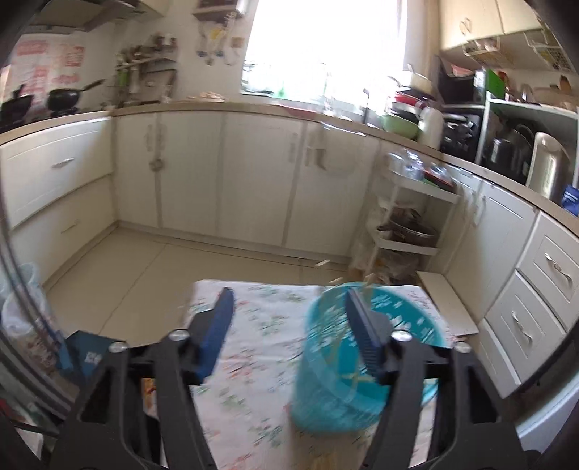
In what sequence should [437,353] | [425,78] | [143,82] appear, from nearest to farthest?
1. [437,353]
2. [425,78]
3. [143,82]

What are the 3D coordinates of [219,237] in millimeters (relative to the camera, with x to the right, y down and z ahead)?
(-384, 12, 1196)

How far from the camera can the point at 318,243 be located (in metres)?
1.194

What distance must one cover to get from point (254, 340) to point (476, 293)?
0.867m

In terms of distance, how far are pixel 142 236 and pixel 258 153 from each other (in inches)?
35.23

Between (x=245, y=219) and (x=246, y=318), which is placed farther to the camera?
(x=245, y=219)

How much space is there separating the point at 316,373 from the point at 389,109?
156.0cm

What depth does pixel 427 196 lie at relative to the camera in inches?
39.51

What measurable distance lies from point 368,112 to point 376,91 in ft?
0.862

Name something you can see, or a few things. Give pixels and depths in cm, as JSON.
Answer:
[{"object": "basket", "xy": [326, 380], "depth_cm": 11.9}, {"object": "white trolley rack", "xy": [405, 246], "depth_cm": 88.2}]

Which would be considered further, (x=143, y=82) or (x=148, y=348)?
(x=143, y=82)

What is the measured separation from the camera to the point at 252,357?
0.272m

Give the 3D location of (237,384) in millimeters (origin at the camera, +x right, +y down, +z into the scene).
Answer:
(-65, 189, 230)

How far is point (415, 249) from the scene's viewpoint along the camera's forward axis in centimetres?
89.4

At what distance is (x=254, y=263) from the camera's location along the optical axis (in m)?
1.175

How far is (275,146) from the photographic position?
3.167 ft

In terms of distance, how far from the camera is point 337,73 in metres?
1.260

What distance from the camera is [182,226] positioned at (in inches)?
46.08
